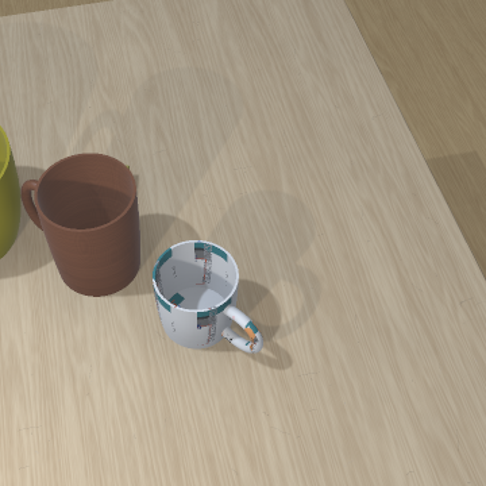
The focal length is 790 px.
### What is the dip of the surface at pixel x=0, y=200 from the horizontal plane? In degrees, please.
89

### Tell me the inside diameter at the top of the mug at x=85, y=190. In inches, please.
3.3

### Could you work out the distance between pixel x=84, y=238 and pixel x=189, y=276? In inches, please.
4.7

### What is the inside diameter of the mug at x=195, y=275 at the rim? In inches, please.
2.7

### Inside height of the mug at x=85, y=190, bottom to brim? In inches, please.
4.1

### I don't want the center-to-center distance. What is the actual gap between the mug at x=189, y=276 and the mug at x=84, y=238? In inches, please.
1.3

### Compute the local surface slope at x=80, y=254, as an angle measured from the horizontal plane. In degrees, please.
89

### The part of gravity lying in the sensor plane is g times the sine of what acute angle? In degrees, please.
36

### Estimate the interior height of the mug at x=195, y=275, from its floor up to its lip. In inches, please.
2.7

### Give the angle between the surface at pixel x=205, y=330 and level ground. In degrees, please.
87

